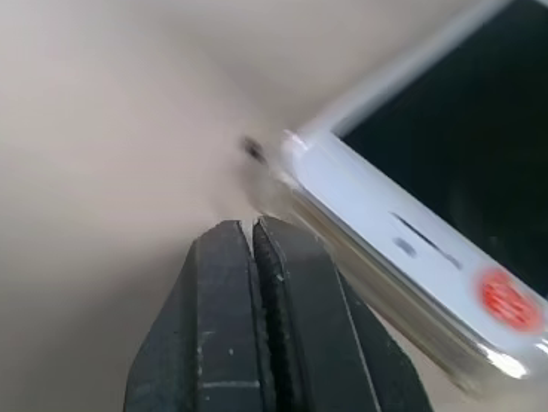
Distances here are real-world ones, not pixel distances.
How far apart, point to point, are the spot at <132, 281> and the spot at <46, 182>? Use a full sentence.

The distance separating the spot at <132, 281> and the spot at <46, 182> is roughly 0.026 m.

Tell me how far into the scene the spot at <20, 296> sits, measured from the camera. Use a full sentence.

The distance between the lens and the spot at <20, 296> is 0.087 m.

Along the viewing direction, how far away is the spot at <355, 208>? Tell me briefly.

The depth of the spot at <355, 208> is 0.110 m.

